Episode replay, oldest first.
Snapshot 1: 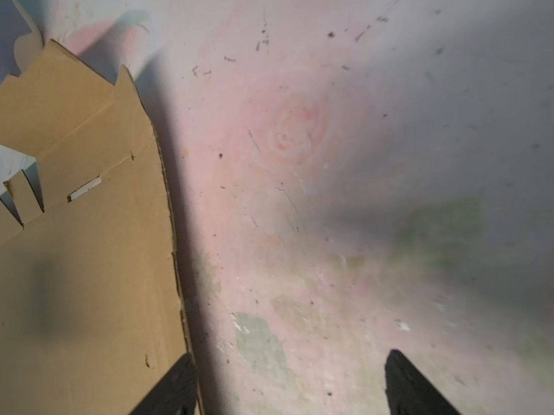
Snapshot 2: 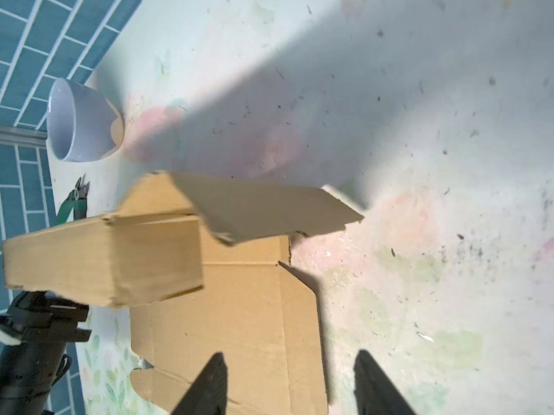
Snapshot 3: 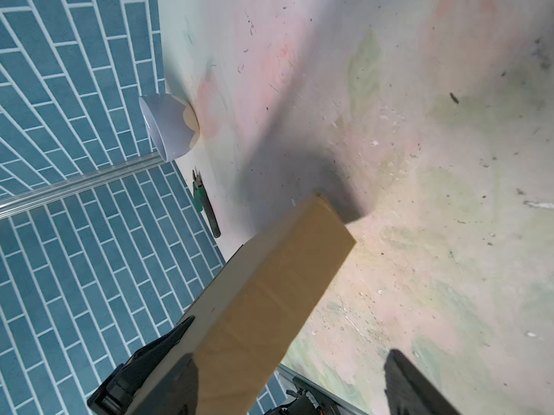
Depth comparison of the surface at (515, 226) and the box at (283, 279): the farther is the box at (283, 279).
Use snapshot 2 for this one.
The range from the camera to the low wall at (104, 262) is 14.4 centimeters.
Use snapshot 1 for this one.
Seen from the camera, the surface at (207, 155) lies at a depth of 18.7 centimeters.
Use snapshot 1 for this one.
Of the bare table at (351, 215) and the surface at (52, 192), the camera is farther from the surface at (52, 192).
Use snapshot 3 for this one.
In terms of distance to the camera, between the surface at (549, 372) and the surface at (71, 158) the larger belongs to the surface at (71, 158).
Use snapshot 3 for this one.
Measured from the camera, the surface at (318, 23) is 19.6 centimeters away.
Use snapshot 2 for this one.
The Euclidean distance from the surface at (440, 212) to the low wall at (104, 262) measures 22.3 centimeters.
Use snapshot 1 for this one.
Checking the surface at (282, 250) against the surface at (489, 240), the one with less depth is the surface at (489, 240).
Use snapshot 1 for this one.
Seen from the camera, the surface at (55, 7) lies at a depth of 28.6 centimeters.
